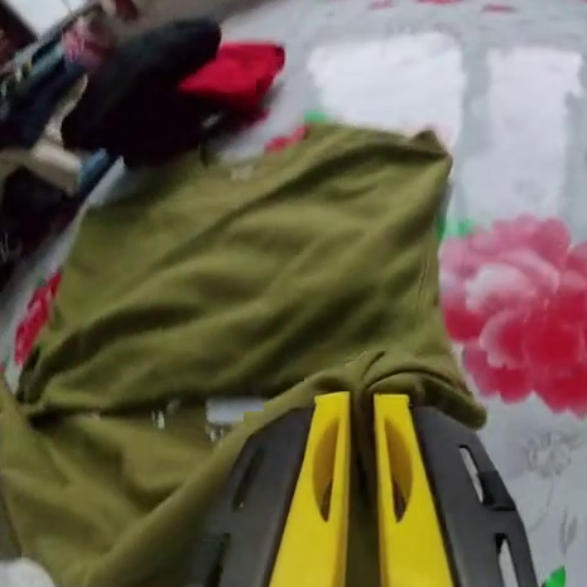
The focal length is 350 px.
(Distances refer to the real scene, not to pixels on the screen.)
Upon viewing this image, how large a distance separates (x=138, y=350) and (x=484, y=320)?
373 mm

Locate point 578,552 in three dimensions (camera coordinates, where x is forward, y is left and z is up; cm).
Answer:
(15.2, -21.0, -17.5)

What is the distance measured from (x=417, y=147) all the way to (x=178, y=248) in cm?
31.5

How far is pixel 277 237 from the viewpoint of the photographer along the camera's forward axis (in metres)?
0.39

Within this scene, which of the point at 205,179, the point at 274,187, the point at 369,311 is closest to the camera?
the point at 369,311

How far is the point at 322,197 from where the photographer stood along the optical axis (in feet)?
1.32

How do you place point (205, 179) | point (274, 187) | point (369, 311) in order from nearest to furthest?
point (369, 311) → point (274, 187) → point (205, 179)

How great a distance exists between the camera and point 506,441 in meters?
0.23

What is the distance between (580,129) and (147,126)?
0.69 meters

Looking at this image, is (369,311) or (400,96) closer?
(369,311)

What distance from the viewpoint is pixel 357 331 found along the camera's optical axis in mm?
308

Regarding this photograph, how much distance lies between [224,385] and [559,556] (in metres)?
0.33

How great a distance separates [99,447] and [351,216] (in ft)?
1.25

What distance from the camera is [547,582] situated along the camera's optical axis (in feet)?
0.49

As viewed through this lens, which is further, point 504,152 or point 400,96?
point 400,96

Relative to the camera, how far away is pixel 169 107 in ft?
1.95

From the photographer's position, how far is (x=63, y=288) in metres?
0.55

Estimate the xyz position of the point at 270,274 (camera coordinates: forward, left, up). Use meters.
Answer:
(0.366, 0.023, 0.020)

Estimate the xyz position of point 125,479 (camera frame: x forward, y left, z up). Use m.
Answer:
(0.318, 0.186, -0.181)

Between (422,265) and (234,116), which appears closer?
(422,265)

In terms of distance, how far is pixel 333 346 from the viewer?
31.1 cm

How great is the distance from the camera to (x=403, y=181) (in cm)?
37.3

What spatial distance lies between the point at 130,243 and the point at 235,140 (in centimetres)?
25.4
